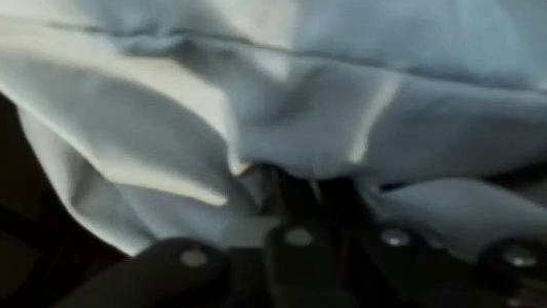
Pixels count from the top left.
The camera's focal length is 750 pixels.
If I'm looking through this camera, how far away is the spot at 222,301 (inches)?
4.8
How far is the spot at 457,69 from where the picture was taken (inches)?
5.1
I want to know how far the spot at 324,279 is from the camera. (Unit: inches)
4.6
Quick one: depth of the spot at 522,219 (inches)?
5.7
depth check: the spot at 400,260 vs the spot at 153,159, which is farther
spot at 153,159
